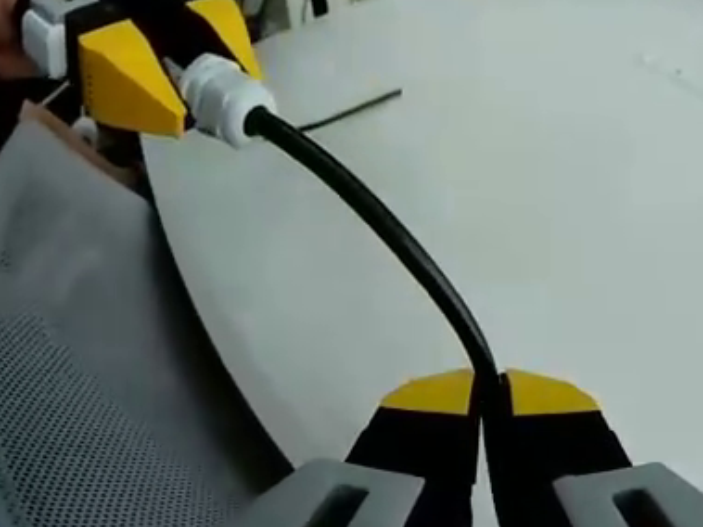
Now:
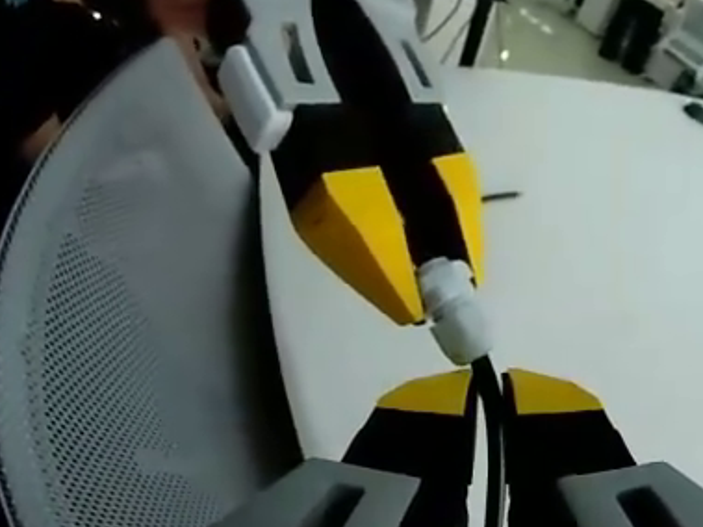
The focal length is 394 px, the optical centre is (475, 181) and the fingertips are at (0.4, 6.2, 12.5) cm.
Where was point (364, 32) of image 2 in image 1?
out of view
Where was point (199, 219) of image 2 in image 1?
[109, 254]
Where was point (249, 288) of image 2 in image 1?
[174, 293]
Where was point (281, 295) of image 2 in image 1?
[202, 275]
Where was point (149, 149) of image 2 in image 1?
[46, 214]
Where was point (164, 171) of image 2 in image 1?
[68, 228]
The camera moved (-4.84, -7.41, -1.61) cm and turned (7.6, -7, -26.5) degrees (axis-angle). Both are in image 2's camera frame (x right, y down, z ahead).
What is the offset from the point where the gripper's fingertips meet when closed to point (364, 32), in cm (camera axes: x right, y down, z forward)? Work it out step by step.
In image 1: out of view, so can't triangulate
Depth ~ 13.5 cm
Right of the camera ~ -4.2 cm
Down from the camera ~ -5.6 cm
Offset = (right, down, depth) - fingertips = (-4.2, -5.6, 13.5) - (0.4, 6.2, 12.5) = (-4.6, -11.8, 1.0) cm
Is that point where the fingertips would close? no
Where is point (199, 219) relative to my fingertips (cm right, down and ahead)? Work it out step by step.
In image 1: (109, 254)
Lens distortion: too large to triangulate
Depth ~ 25.4 cm
Right of the camera ~ -21.8 cm
Down from the camera ~ 3.0 cm
Offset = (right, down, depth) - fingertips = (-21.8, 3.0, 25.4) - (0.4, 6.2, 12.5) = (-22.2, -3.2, 12.9) cm
Is that point where the fingertips would close? no
